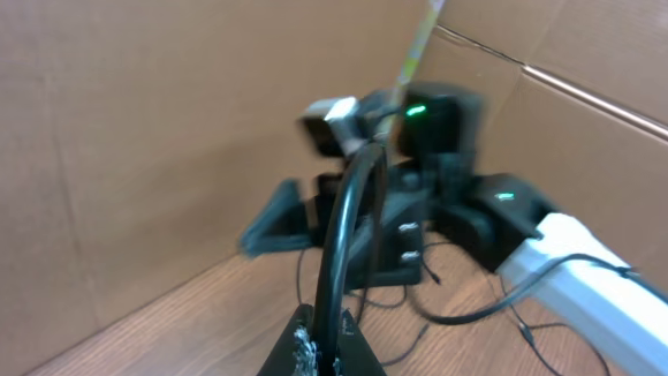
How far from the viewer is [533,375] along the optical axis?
2.349 ft

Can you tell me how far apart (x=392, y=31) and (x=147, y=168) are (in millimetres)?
528

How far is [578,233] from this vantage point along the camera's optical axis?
0.301 meters

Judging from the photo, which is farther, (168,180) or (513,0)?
(513,0)

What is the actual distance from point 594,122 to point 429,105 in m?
0.561

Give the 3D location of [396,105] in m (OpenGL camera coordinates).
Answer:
(0.056, 0.074, -0.340)

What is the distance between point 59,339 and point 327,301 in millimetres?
618

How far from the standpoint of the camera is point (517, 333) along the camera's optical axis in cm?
78.6

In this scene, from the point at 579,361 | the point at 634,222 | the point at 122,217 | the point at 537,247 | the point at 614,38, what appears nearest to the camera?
the point at 537,247

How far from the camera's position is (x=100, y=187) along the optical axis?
0.442 metres

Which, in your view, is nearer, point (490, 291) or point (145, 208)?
point (145, 208)

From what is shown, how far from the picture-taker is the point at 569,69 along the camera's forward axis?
70.6 centimetres

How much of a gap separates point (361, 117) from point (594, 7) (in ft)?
2.065

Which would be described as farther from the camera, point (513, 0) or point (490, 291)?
point (490, 291)

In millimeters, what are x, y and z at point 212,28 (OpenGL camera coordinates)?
(-144, 189, -440)

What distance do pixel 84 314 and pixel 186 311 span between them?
0.501 feet

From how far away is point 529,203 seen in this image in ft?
1.021

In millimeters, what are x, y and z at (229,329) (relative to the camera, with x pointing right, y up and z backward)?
(-179, -242, -635)

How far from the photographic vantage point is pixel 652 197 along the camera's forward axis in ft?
2.239

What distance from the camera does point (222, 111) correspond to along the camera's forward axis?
1.722 feet

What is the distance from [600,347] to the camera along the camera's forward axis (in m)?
0.282

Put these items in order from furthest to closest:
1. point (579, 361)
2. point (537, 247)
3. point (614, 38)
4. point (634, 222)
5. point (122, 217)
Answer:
point (579, 361), point (634, 222), point (614, 38), point (122, 217), point (537, 247)

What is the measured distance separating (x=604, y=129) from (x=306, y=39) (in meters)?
0.569
